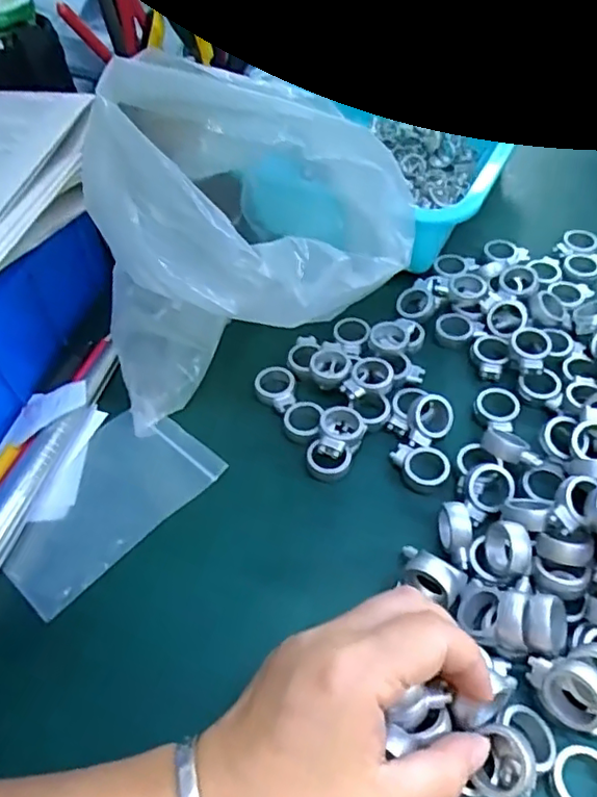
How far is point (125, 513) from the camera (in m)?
0.351
